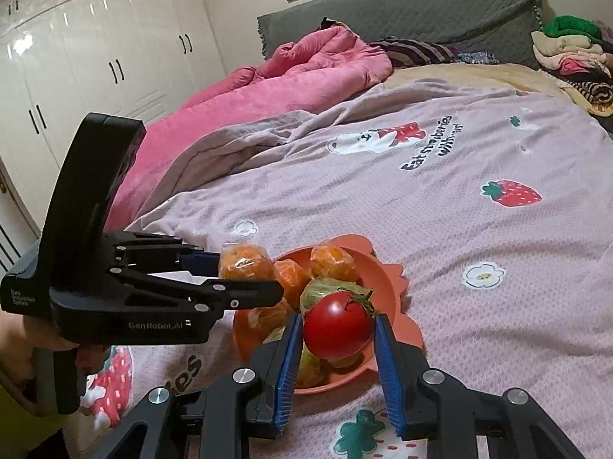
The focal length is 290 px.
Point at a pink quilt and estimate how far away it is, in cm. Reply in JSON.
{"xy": [311, 74], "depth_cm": 71.4}
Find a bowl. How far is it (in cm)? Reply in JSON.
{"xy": [383, 278], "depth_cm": 22.7}
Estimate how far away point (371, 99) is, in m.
0.572
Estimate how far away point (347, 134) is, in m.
0.506
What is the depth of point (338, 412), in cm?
16.6
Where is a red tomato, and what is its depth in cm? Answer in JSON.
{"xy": [339, 324], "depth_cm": 11.4}
